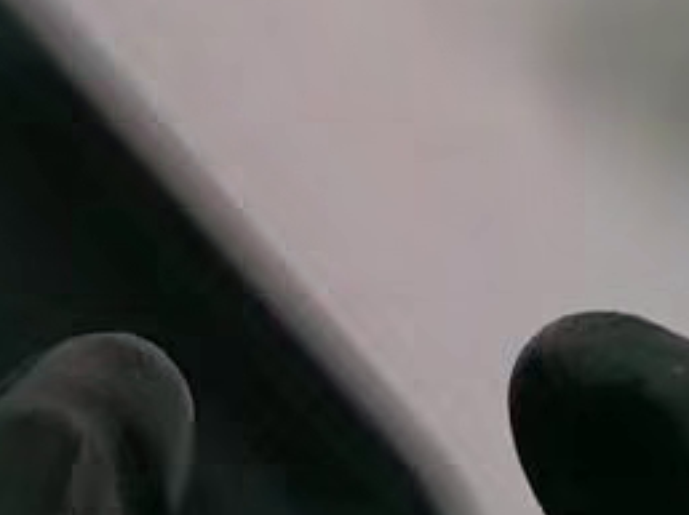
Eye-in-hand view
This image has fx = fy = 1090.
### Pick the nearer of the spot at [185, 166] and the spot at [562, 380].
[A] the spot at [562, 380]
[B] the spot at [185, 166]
A

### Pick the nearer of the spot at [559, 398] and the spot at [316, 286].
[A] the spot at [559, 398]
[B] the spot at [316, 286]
A

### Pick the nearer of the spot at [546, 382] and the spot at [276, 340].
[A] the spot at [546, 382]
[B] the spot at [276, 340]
A

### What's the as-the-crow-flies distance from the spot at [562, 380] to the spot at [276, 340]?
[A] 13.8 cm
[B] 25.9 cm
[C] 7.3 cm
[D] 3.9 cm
A

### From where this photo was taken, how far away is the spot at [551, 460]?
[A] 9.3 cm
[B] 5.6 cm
A

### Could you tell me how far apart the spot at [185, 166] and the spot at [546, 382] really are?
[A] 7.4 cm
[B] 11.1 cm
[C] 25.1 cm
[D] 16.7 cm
D

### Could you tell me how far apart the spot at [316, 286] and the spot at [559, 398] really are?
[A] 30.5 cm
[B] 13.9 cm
B

